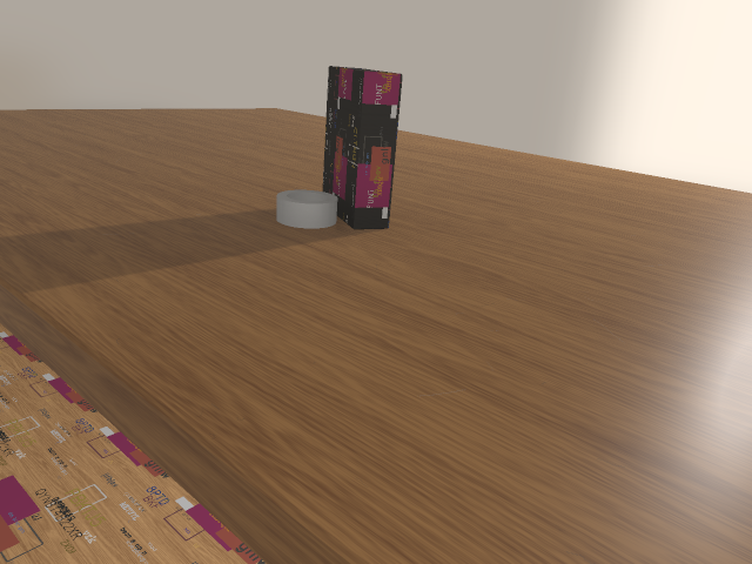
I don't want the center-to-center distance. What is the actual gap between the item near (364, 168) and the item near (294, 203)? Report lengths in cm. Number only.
0.5
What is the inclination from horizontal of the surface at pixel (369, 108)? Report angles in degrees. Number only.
90
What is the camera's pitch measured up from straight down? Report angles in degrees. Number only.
69
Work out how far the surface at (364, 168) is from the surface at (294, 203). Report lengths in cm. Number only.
5.9
